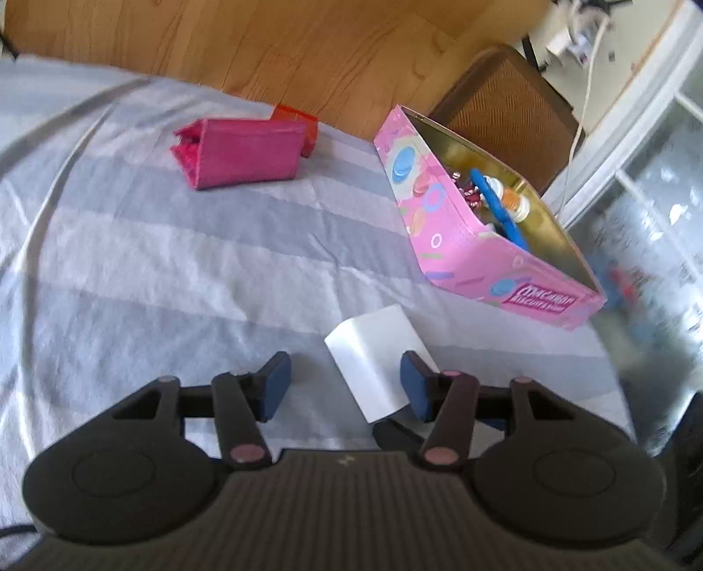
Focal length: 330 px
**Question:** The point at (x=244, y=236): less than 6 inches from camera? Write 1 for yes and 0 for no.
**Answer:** 0

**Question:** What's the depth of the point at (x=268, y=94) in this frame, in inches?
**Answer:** 15.8 inches, roughly.

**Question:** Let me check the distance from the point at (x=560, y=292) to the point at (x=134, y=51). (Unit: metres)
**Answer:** About 0.612 metres.

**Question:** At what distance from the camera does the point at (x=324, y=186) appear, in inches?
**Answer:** Estimated at 11.8 inches.

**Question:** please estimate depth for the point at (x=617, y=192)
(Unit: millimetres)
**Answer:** Looks like 522 millimetres.

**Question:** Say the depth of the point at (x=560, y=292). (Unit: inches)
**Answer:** It's about 12.0 inches away.

